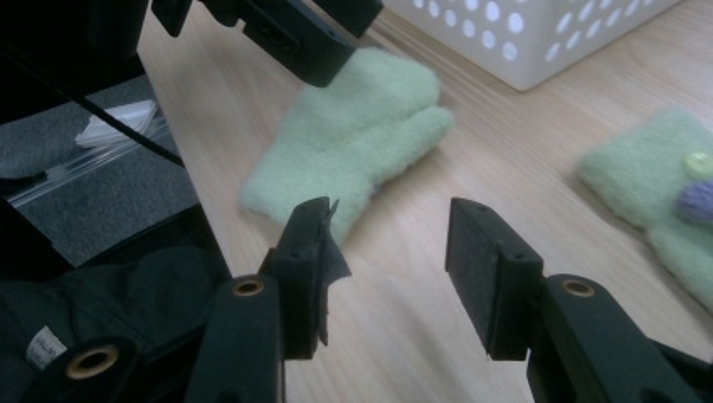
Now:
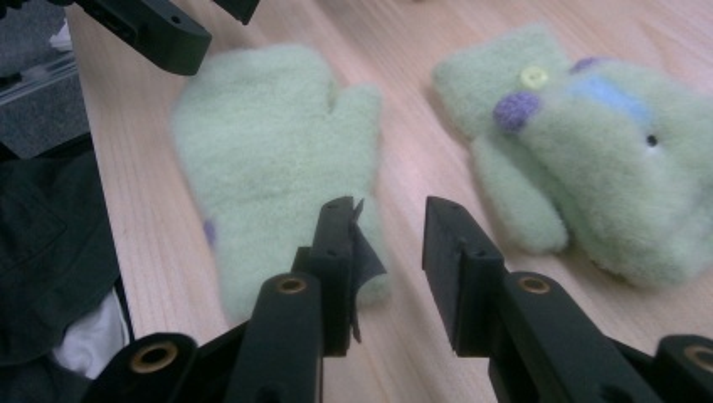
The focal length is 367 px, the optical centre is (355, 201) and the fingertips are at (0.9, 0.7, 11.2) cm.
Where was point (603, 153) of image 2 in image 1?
out of view
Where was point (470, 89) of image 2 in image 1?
[634, 179]
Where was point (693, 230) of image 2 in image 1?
out of view
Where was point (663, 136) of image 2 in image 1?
out of view
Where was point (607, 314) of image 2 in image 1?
out of view
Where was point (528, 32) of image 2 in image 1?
[675, 118]
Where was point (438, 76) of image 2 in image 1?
[589, 166]
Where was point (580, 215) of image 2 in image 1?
out of view
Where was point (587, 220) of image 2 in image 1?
out of view
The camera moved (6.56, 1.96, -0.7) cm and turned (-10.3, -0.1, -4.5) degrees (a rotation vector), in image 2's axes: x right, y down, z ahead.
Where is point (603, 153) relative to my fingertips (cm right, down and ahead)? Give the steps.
In image 1: out of view, so can't triangulate
Depth by eye ≈ 11.3 cm
Right of the camera = (x - centre x) · depth / focal length = (603 - 355) · 11.3 / 367 = 7.6 cm
Down from the camera = (y - centre y) · depth / focal length = (153 - 201) · 11.3 / 367 = -1.5 cm
From the fingertips = (right, down, depth) - fingertips = (7.6, -1.5, 11.3) - (0.9, 0.7, 11.2) = (6.7, -2.2, 0.1) cm
Between the fingers? no
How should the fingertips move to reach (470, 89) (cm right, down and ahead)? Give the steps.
In image 1: (634, 179)
Lens distortion: small
Corrected for the turn = (634, 179) rotated by (10.3, 0.1, 4.5) degrees = (645, 134)
Shift in x = 645 - 470 = 175 px
Pixels from centre = 645 - 355 = 290 px
Depth = (focal length · move right - pixels from centre · move ahead) / shift = (367 · 6.56 - 290 · (-0.7)) / 175 = (2407.52 - (-203)) / 175 = 2610.52 / 175 = 14.9 cm
Right of the camera = (x - centre x) · depth / focal length = (470 - 355) · 14.9 / 367 = 4.7 cm
Down from the camera = (y - centre y) · depth / focal length = (89 - 201) · 14.9 / 367 = -4.5 cm
From the fingertips = (right, down, depth) - fingertips = (4.7, -4.5, 14.9) - (0.9, 0.7, 11.2) = (3.8, -5.2, 3.7) cm
Between the fingers? no
